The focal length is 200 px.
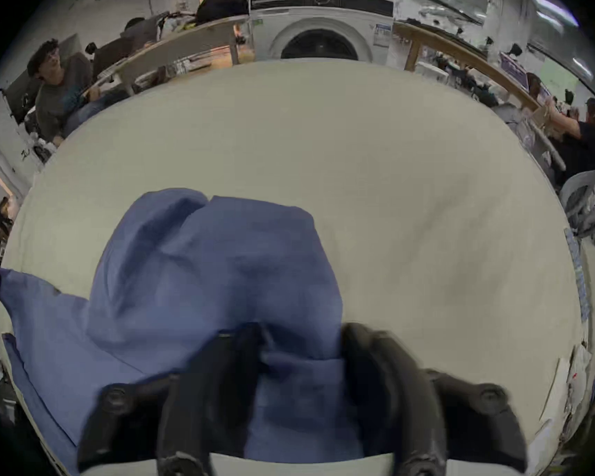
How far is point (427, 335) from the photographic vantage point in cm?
9.8

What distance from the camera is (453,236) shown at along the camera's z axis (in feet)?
0.430

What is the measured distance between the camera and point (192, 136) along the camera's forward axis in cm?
20.8

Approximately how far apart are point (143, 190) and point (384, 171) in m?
0.245

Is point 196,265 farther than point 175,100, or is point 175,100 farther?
point 175,100

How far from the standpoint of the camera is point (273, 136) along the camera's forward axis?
0.194 metres

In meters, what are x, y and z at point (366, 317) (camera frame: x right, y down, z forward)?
(0.041, 0.047, 0.106)

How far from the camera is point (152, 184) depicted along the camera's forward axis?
16.8 cm

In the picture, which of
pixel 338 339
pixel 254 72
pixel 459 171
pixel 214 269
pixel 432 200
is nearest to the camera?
pixel 338 339

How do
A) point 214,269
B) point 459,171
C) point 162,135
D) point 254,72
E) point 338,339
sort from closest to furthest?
point 338,339, point 214,269, point 459,171, point 162,135, point 254,72

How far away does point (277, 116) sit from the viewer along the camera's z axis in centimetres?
21.7

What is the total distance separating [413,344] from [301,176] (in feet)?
0.494

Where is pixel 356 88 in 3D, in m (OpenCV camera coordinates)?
(0.103, -0.266, 0.276)

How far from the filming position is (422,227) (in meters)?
0.136

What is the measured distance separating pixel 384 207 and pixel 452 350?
0.119 metres

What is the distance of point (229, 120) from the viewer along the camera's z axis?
0.721 ft

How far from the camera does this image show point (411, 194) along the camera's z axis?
0.498 ft

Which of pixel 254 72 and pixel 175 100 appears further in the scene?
pixel 254 72

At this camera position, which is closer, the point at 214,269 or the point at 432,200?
the point at 214,269

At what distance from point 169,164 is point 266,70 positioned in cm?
36.2

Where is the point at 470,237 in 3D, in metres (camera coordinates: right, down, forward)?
(0.154, -0.001, 0.131)

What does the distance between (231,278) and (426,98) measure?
480 millimetres

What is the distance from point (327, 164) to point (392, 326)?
14.1 centimetres
